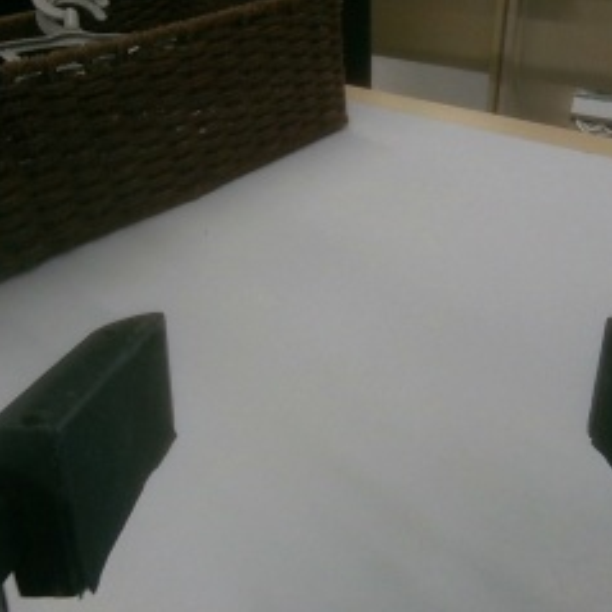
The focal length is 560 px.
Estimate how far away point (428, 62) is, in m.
1.88
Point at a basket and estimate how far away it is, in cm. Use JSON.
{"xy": [131, 119], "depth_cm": 37.7}
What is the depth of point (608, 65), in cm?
151.7
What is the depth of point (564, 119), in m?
2.12
